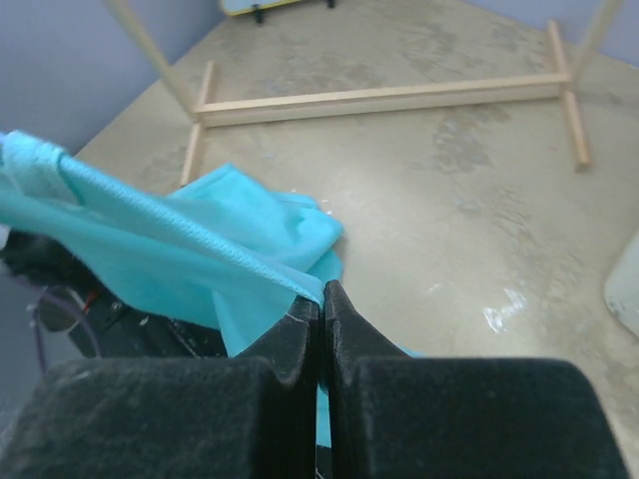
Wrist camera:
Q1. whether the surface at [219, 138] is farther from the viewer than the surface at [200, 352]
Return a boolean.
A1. true

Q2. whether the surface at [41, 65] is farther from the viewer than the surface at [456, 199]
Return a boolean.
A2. true

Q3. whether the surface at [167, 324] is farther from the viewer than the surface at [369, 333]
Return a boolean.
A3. true

